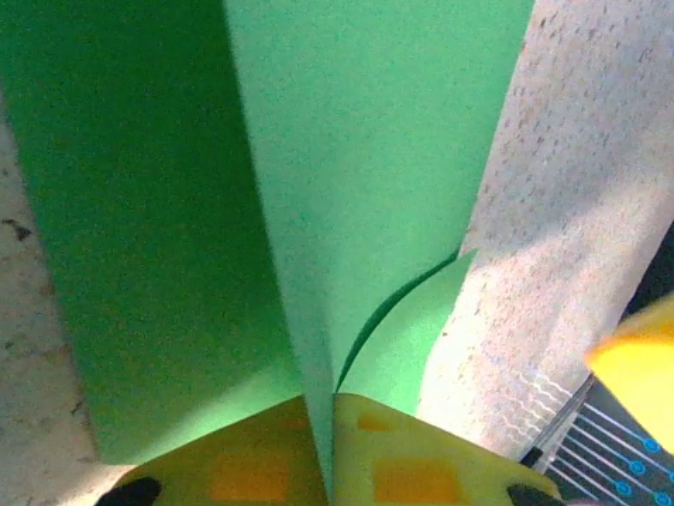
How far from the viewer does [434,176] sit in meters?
0.12

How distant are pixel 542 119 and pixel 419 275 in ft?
0.20

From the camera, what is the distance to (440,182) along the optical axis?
0.12 metres

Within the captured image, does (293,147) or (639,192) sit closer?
(293,147)

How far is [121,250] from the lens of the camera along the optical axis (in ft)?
0.21

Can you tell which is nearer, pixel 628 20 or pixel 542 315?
pixel 628 20

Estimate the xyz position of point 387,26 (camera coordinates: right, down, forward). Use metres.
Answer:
(0.008, -0.034, 0.081)

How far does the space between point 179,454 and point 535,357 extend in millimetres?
285

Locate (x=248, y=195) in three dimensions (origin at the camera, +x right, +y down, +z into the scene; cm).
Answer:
(-1.2, -0.8, 7.3)

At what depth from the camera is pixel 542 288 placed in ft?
0.82

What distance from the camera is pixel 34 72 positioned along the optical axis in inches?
1.90

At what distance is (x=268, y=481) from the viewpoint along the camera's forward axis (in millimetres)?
66

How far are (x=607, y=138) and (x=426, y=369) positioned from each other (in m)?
0.12

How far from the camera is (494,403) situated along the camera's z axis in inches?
11.48

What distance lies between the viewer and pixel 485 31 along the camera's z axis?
104mm

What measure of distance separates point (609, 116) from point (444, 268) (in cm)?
10.7

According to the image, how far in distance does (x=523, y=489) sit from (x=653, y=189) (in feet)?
1.16

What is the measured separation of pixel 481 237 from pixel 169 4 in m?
0.12

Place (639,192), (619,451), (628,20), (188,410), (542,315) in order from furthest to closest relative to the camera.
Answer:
(619,451)
(639,192)
(542,315)
(628,20)
(188,410)

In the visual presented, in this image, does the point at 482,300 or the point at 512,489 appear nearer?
the point at 512,489

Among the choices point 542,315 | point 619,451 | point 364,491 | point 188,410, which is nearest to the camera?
point 364,491

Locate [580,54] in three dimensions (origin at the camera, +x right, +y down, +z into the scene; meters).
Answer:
(0.068, -0.055, 0.150)

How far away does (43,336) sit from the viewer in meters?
0.07
